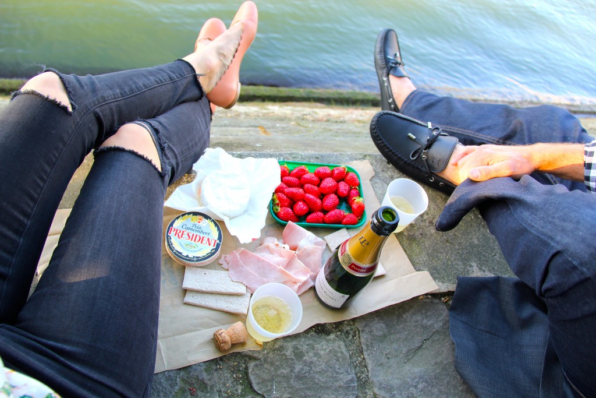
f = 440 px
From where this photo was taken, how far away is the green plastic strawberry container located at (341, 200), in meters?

0.773 meters

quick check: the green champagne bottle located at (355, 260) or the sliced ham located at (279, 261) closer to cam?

the green champagne bottle

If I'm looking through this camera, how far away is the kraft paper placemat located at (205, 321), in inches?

23.5 inches

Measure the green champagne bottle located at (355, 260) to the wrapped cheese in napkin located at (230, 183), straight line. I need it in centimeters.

26.0 centimeters

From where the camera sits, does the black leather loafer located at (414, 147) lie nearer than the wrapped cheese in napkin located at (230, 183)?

no

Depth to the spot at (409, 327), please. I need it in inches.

25.3 inches

